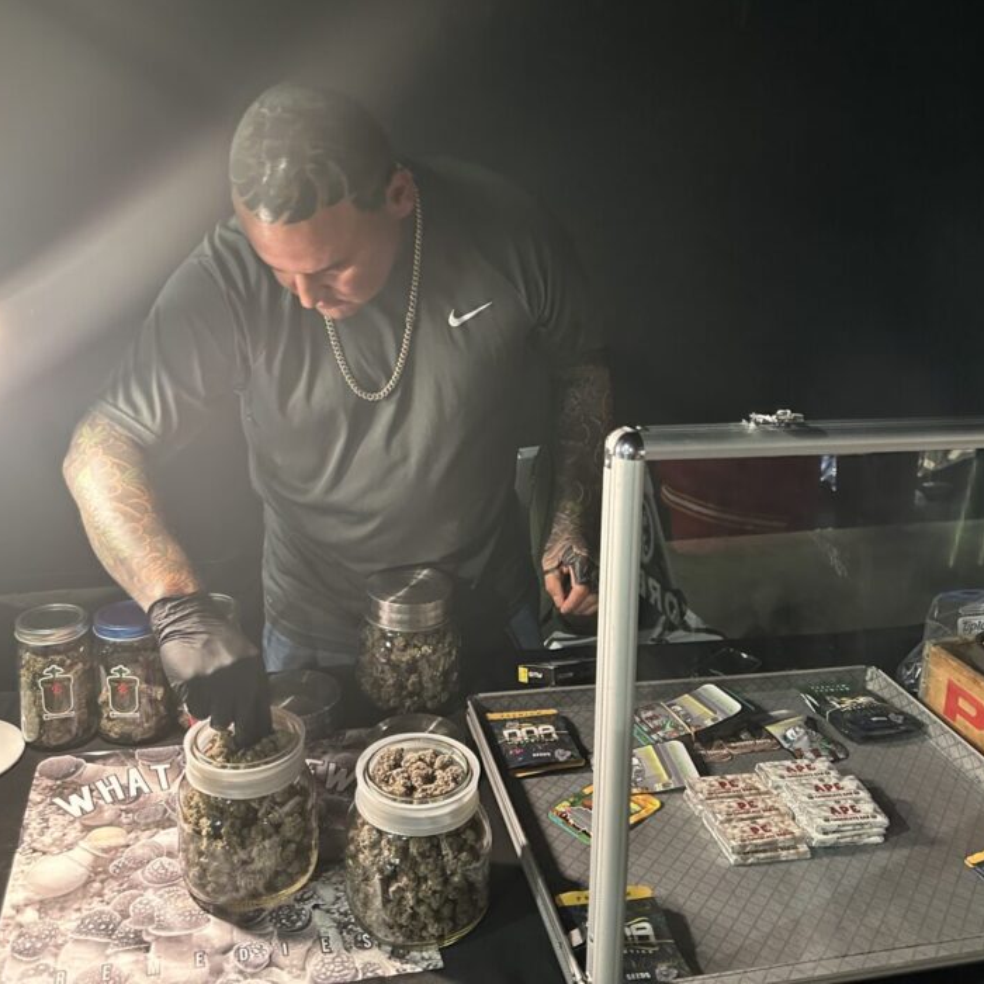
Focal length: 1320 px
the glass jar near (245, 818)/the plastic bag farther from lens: plastic bag
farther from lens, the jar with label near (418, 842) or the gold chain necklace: gold chain necklace
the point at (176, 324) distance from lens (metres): 1.25
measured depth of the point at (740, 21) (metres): 1.30
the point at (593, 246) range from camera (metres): 1.33
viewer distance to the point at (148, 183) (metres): 1.21
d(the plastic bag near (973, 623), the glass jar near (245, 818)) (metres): 0.81
